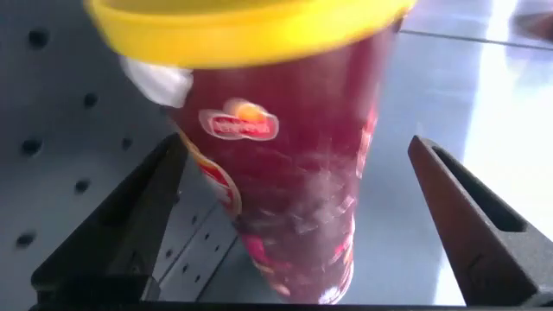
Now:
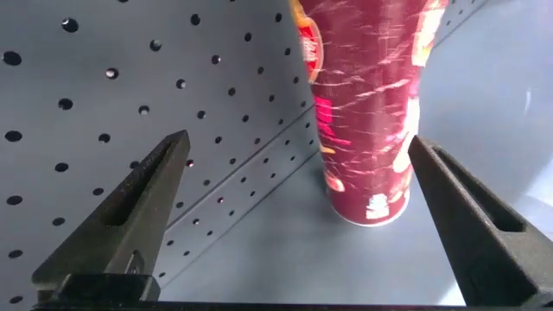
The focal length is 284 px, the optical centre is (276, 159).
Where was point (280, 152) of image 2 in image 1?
[201, 248]
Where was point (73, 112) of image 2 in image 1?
out of view
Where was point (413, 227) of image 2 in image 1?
[365, 295]
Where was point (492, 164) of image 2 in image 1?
[413, 202]
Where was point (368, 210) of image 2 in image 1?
[320, 301]
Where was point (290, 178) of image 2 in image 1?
[219, 270]
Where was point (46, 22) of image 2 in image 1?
out of view
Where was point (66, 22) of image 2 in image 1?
out of view
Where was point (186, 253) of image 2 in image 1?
out of view
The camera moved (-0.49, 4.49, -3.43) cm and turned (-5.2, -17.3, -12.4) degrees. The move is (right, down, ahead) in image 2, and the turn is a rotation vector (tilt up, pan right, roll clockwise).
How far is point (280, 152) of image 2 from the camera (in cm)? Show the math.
Same point in image 1: (201, 248)
Lens distortion: small
Without the rotation = (201, 248) rotated by (5.2, 17.3, 12.4) degrees = (275, 210)
Shift in y = 210 - 152 = 58 px
Pixels from centre = 210 - 159 = 51 px
Depth = (focal length * move down - pixels from centre * move ahead) / shift = (284 * 4.49 - 51 * (-3.43)) / 58 = (1275.16 - (-174.93)) / 58 = 1450.09 / 58 = 25.0 cm
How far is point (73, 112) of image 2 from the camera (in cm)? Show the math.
Same point in image 1: out of view, so can't triangulate
Depth by eye ~ 12.9 cm
